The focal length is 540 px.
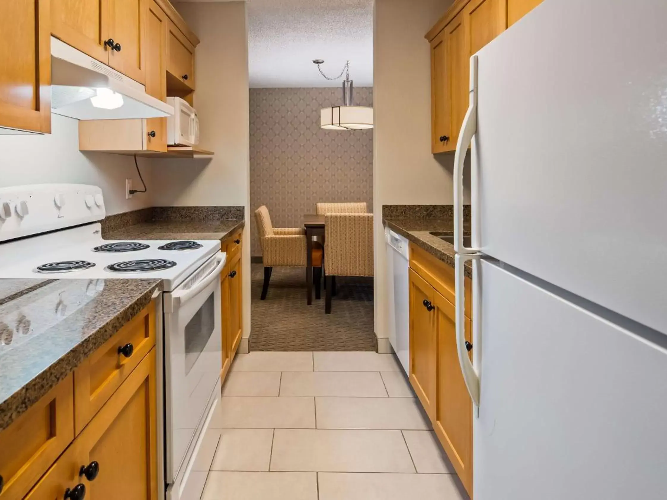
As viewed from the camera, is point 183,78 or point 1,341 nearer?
point 1,341

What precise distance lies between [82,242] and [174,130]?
0.91 meters

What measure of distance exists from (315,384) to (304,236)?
7.65 feet

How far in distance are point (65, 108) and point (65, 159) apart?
27 centimetres

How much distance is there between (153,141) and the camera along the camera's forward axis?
2.57 meters

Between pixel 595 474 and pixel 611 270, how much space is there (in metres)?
0.28

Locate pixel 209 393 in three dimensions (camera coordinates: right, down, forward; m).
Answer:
(-0.47, 0.54, 1.99)

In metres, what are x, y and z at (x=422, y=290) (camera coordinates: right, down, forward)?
(0.39, 0.18, 2.41)

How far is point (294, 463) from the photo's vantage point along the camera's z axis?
208 centimetres

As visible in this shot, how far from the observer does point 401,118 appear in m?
3.40

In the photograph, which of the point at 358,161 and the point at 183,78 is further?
the point at 358,161

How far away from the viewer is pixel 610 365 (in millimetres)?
700

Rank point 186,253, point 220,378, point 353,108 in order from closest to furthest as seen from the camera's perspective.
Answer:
point 186,253, point 220,378, point 353,108

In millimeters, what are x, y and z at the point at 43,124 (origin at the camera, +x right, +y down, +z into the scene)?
(-722, -312, 1290)

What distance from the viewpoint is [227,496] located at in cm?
185

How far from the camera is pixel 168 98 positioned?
2.71m

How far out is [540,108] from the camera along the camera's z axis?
89cm

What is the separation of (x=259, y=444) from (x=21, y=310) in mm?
1399

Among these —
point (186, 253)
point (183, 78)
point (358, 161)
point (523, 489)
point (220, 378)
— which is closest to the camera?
point (523, 489)

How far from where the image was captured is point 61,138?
2.14 m

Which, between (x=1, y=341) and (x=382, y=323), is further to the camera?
(x=382, y=323)

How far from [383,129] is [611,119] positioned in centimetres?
278

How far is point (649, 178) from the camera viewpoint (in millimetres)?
599
